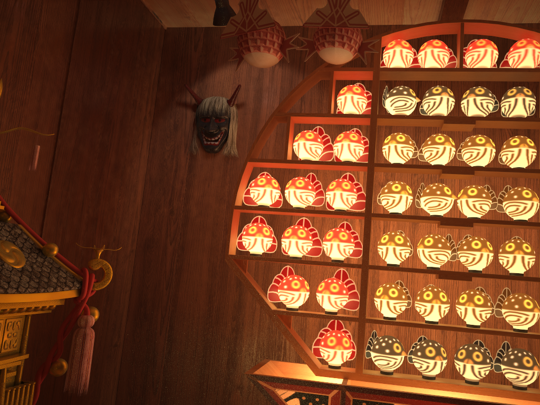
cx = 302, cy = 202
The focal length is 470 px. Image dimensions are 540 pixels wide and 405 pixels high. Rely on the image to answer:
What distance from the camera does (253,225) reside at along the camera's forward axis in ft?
6.80

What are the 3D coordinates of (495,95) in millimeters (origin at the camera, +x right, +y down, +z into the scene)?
(1084, -599, 2614)

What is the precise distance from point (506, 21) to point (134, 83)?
2.16 meters

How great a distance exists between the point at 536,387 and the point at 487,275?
0.90 meters

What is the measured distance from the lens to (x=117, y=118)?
2.54 m

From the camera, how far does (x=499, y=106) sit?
2602 mm

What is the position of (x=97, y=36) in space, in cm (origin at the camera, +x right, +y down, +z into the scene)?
(-103, -83, 233)

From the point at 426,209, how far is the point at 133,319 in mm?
1819

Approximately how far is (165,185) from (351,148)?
1.32 meters

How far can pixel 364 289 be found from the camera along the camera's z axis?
6.38 feet

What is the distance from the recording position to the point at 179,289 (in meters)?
2.72

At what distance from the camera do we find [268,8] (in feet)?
8.89

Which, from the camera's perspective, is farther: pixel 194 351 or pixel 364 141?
pixel 194 351

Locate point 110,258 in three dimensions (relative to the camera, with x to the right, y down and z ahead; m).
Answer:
(-1.05, 0.31, 2.55)

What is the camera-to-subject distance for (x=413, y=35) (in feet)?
7.09

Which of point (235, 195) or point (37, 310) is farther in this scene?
point (235, 195)

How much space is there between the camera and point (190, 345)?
8.72 ft

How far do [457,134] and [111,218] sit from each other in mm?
1968

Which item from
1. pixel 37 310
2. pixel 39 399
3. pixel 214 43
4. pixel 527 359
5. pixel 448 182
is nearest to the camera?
pixel 37 310

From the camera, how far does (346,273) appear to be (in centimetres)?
207

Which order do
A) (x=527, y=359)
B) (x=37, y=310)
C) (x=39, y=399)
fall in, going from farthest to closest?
1. (x=39, y=399)
2. (x=527, y=359)
3. (x=37, y=310)

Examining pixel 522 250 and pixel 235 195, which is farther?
pixel 235 195

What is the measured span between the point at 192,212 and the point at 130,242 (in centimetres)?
40
